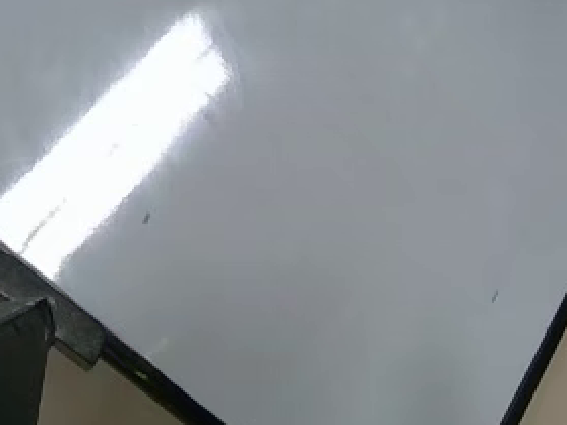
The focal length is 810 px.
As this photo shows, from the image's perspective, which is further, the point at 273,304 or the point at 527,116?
the point at 527,116

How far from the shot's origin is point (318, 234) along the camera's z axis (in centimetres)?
20.9

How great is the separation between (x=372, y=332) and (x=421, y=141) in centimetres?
5.8

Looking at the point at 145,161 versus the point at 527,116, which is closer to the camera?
the point at 145,161

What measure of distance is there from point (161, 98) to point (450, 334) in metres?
0.097

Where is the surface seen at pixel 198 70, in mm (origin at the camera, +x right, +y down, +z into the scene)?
(-22, -37, 210)

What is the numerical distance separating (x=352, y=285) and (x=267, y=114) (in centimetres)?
5.0

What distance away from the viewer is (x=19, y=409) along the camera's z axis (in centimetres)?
8.8

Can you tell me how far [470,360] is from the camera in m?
0.213

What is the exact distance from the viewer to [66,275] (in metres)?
0.181

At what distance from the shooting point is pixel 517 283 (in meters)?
0.226

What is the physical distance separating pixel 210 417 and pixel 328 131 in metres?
0.083

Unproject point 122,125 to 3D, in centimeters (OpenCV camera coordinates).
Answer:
(-3.9, -2.1, 19.7)

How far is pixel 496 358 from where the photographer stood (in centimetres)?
21.6

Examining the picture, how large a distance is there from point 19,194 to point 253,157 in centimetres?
5.9

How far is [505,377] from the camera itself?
8.48 inches

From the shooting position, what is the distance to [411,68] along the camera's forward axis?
236mm

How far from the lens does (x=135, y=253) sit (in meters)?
0.189

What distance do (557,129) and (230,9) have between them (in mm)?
106

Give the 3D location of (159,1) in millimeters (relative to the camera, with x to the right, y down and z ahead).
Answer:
(-33, -55, 212)
